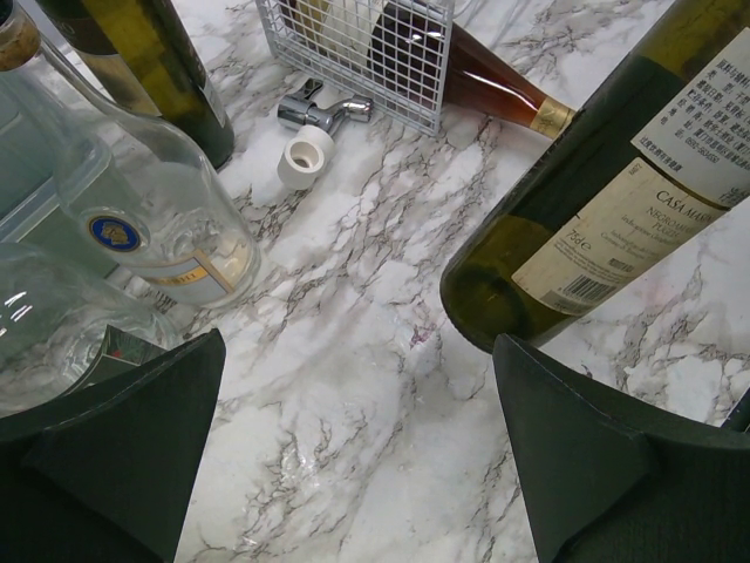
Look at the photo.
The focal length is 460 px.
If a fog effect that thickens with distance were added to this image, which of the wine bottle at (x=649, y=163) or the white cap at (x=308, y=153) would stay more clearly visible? The wine bottle.
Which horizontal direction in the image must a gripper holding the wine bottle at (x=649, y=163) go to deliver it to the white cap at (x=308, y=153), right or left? Left.
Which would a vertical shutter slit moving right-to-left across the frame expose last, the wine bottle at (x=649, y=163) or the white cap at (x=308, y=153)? The white cap.
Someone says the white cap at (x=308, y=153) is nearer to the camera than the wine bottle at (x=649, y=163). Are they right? No.
